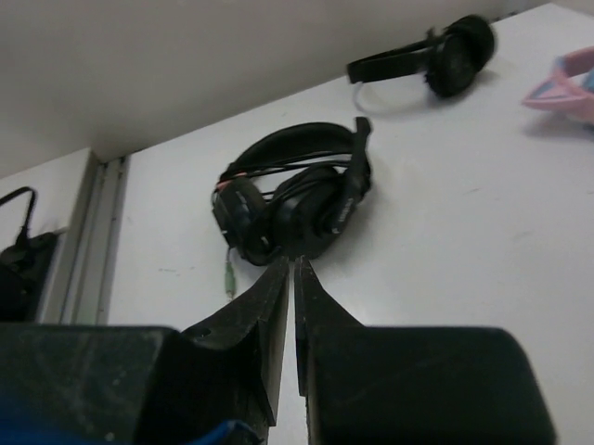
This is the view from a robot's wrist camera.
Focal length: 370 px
**Question:** what is distance of the spot at (487, 131) to the camera
Measure in cm.
**Answer:** 39.9 centimeters

**Question:** Say which is more distant from the camera: the spot at (342, 252) or the spot at (11, 230).
**Answer:** the spot at (11, 230)

**Question:** Along the viewing direction, how far away is the spot at (363, 288) (cm)?
**Answer:** 30.5 centimeters

**Question:** between the spot at (251, 419) and the spot at (75, 260) which is further from camera
**Answer:** the spot at (75, 260)

**Question:** In the actual world, the spot at (487, 131) is how far from the spot at (485, 87) (cm)?
**Answer:** 9.1 centimeters

**Question:** the depth at the spot at (485, 87) (cm)?
**Answer:** 45.4 centimeters

